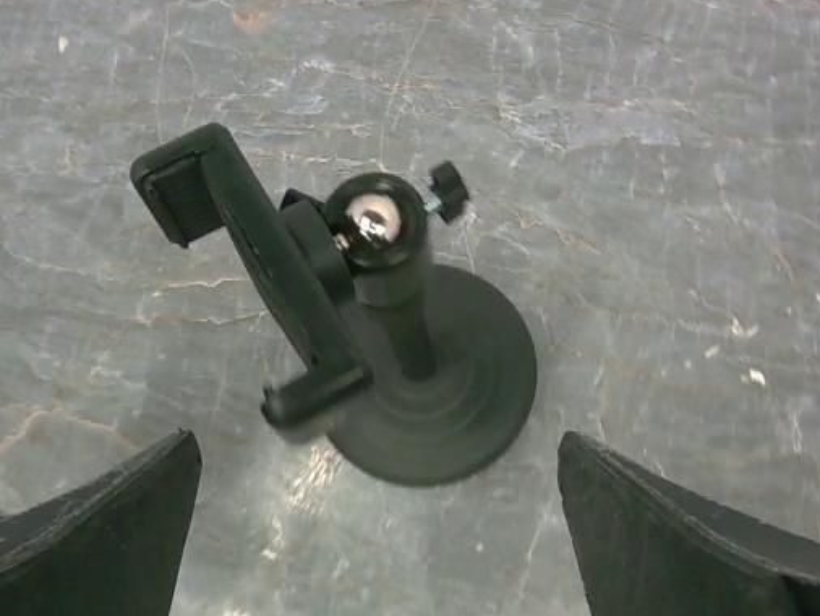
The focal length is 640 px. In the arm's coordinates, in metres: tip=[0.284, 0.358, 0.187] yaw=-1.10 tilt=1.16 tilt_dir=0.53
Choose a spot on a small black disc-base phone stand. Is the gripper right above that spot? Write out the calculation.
Small black disc-base phone stand: pixel (418, 357)
Going straight down, the gripper lands at: (432, 498)
Gap right in the picture ≈ 0.000 m
Gap up in the picture ≈ 0.054 m
Picture right, in the arm's axes = (cos(yaw), sin(yaw)) = (cos(-1.10), sin(-1.10)) = (0.454, -0.891)
Picture up, in the arm's axes = (-sin(yaw), cos(yaw)) = (0.891, 0.454)
Move = gap right · picture right + gap up · picture up = 0.000 · (0.454, -0.891) + 0.054 · (0.891, 0.454) = (0.048, 0.025) m
Target = tip + move = (0.284, 0.358) + (0.048, 0.025) = (0.332, 0.383) m
Length of the move = √(0.048² + 0.025²) = 0.054 m
Lined up (within 0.02 m)? 0.054 ≥ 0.02, so no
